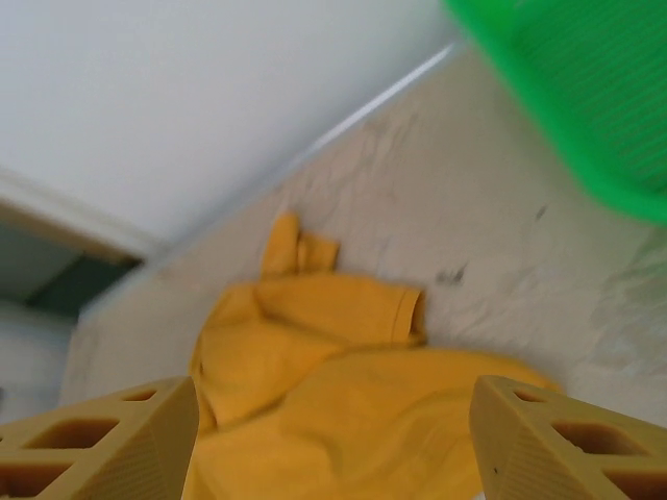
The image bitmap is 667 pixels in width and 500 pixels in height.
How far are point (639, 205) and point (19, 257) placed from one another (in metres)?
3.64

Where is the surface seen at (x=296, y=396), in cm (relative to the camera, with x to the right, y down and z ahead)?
(-3.2, 13.9, 38.2)

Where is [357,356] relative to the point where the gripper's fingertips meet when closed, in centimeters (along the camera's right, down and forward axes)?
(2.5, 6.9, 29.4)

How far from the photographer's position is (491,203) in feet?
1.32

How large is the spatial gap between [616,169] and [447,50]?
275 mm

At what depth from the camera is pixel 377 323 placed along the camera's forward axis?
0.41 m

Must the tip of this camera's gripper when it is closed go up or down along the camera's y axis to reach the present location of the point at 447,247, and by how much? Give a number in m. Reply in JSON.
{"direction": "up", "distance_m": 0.034}

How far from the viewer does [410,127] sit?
509mm

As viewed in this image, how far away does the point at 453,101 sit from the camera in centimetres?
48.2

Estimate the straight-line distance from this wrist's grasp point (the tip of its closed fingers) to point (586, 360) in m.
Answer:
0.29

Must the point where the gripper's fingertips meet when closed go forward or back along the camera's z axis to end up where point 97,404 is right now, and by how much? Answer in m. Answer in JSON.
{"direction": "back", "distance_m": 0.018}

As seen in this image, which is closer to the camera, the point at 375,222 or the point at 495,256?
the point at 495,256

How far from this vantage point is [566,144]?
276 mm

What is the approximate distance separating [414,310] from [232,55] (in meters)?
0.42

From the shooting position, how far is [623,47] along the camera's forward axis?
14.96 inches

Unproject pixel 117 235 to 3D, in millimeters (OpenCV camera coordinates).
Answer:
(-427, -23, 815)

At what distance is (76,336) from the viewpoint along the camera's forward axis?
2.797 ft

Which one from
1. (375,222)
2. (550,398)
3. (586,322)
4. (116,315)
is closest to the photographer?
(550,398)

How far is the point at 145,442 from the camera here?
0.07m

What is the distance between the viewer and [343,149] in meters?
0.57

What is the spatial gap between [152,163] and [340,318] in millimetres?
449

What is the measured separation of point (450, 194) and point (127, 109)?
475 millimetres

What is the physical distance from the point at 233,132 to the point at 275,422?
456 millimetres

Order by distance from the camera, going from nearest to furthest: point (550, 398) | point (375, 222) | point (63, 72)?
point (550, 398) → point (375, 222) → point (63, 72)

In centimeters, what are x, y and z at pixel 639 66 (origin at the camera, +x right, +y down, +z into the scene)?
(27.6, -16.2, 36.5)

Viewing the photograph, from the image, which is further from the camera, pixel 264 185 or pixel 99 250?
pixel 99 250
